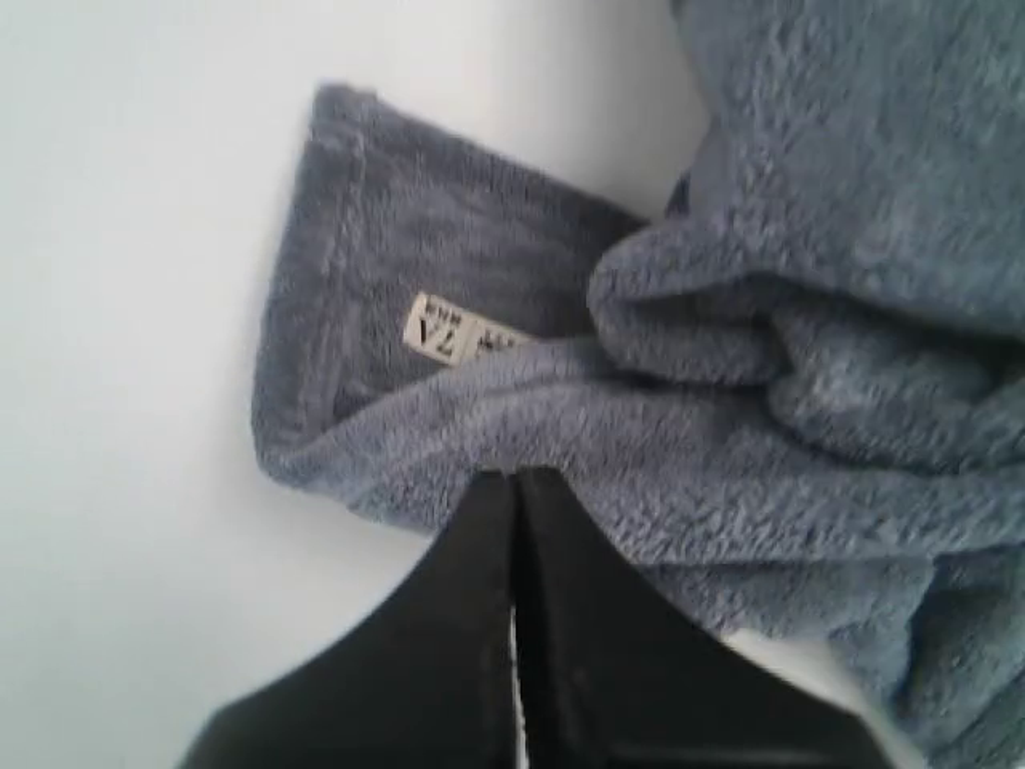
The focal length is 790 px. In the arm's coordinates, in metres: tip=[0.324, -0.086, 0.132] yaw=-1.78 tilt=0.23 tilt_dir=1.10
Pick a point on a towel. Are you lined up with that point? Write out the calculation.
Towel: pixel (766, 377)
Going straight down, the gripper lands at: (600, 351)
Error right in the image ≈ 0.043 m
Error up in the image ≈ 0.000 m
Image right, in the arm's axes = (cos(yaw), sin(yaw)) = (cos(-1.78), sin(-1.78)) = (-0.208, -0.978)
Image up, in the arm's axes = (-sin(yaw), cos(yaw)) = (0.978, -0.208)
Move = error right × image right + error up × image up = 0.043 × (-0.208, -0.978) + 0.000 × (0.978, -0.208) = (-0.009, -0.042) m
Goal = tip + move = (0.324, -0.086) + (-0.009, -0.042) = (0.315, -0.128) m
Distance to move = √((-0.009)² + (-0.042)²) = 0.043 m
Lined up (within 0.02 m)? 0.043 ≥ 0.02, so no
